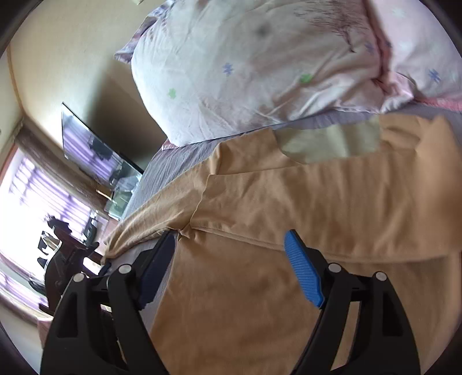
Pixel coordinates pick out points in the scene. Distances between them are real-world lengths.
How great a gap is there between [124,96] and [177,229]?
62.9 cm

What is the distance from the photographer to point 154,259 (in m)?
0.085

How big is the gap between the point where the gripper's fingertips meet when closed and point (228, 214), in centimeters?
10.1

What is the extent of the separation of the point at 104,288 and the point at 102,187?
2.797m

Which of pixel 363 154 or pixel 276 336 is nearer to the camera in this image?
pixel 276 336

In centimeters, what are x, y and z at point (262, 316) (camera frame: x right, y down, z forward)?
(3.1, 12.2, 13.9)

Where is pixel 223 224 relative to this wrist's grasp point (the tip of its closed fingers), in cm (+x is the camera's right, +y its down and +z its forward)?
(-1.1, 0.8, 9.8)

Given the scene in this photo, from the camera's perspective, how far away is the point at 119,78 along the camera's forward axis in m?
0.485

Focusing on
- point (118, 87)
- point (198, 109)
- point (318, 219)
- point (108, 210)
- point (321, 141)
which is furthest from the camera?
point (108, 210)

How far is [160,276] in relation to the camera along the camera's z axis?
0.088m

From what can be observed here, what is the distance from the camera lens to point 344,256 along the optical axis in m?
0.129

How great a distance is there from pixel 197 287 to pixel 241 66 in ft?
0.953

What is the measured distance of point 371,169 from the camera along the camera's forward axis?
0.500 feet

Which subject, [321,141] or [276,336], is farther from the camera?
[321,141]

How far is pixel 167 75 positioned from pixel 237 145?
180 mm

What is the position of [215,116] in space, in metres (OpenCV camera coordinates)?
(-0.028, -0.132, 0.309)

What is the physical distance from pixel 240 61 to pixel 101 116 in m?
0.736

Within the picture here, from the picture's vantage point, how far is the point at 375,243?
11.7 centimetres

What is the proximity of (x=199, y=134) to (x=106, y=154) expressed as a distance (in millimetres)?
2909

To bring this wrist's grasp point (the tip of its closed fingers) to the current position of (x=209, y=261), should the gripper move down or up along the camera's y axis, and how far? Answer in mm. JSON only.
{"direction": "down", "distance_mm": 52}

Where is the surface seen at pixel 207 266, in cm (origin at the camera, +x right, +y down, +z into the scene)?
(-2.8, 9.5, 20.6)

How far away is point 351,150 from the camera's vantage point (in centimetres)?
18.1

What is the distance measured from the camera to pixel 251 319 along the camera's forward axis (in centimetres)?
14.3

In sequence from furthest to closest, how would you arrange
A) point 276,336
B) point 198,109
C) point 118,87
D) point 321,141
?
point 118,87 → point 198,109 → point 321,141 → point 276,336

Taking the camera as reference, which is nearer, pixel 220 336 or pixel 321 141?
pixel 220 336

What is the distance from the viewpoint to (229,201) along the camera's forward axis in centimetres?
24.4

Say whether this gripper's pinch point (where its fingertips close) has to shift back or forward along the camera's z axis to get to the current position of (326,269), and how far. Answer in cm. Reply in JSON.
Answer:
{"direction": "back", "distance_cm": 5.6}
